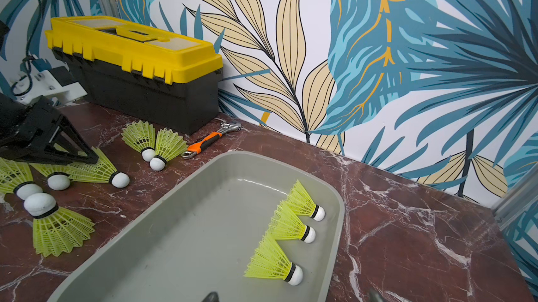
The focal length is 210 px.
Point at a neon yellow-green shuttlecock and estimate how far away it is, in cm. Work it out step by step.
Pixel: (138, 133)
Opposite edges: (133, 148), (153, 126)
Apparent size = sqrt((153 - 133)**2 + (148 - 126)**2) = 30 px
Real size ~ 6.0 cm
Depth = focal length * real size / apparent size = 210 * 6.0 / 30 = 42.0 cm
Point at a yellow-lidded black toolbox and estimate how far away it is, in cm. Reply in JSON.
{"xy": [148, 72], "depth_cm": 44.7}
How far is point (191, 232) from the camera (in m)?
0.35
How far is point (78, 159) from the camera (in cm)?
34.1
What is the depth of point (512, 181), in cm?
51.9
